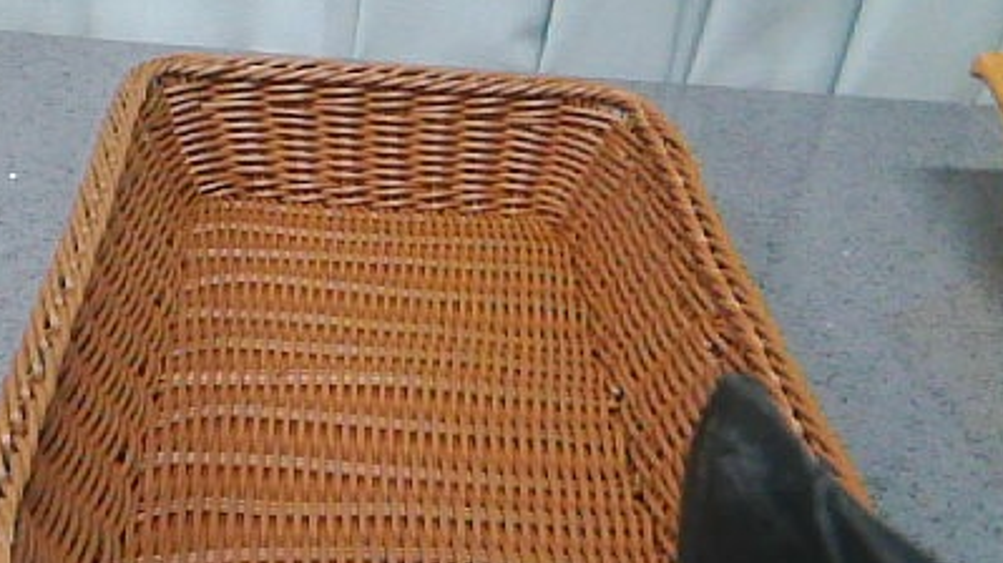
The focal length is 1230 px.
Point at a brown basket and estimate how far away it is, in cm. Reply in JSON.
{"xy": [380, 343], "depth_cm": 48.0}
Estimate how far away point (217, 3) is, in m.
0.733
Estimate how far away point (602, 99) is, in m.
0.557
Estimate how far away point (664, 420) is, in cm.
42.4
